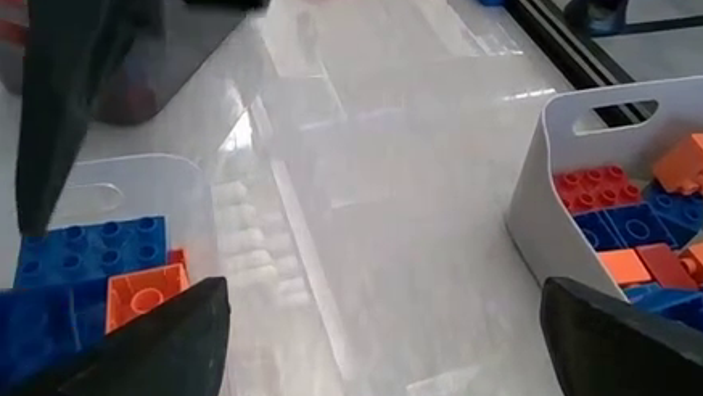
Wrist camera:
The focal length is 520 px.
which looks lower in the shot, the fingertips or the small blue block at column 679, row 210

The fingertips are lower in the shot.

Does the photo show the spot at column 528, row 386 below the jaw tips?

Yes.

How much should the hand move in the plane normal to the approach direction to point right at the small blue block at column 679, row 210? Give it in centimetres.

It's 19.6 cm right and 4.8 cm down in the gripper's frame.

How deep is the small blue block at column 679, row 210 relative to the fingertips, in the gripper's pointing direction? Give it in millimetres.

196 mm more.

